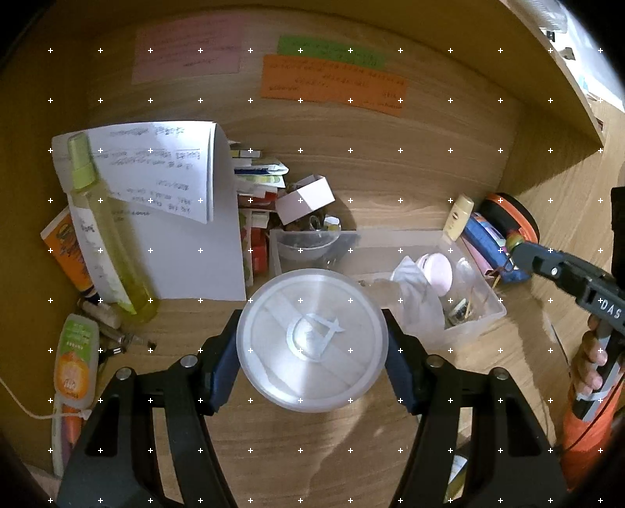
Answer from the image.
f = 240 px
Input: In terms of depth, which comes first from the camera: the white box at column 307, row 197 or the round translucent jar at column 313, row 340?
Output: the round translucent jar
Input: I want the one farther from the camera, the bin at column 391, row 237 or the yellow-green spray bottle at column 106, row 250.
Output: the bin
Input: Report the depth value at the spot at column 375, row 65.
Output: 9.6 in
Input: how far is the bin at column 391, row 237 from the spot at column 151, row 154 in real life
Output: 11.0 in
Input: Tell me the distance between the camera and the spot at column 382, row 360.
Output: 3.5 in
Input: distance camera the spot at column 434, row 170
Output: 14.8 in
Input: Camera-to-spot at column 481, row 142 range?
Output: 13.6 in
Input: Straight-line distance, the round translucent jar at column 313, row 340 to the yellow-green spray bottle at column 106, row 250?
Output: 7.9 in
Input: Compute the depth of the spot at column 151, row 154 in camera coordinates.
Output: 4.9 in
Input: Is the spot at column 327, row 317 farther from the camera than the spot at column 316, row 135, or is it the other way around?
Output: the spot at column 316, row 135
